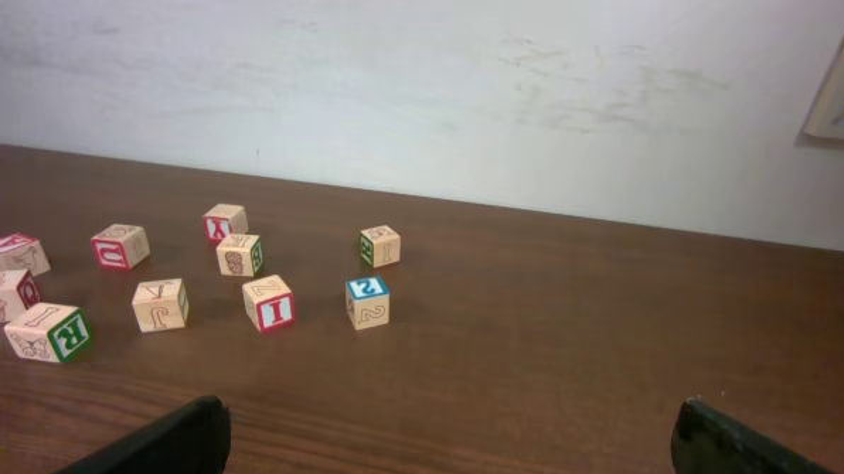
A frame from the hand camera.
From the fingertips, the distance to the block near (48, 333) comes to 34.9 cm.
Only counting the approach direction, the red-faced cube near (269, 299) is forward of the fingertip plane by 24.1 cm.
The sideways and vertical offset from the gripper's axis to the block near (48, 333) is 27.5 cm to the left and 10.7 cm down.
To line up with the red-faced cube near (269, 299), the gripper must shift left.
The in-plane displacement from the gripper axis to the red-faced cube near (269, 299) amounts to 14.3 cm to the left and 11.2 cm down.
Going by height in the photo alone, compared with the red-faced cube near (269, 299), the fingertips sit lower.
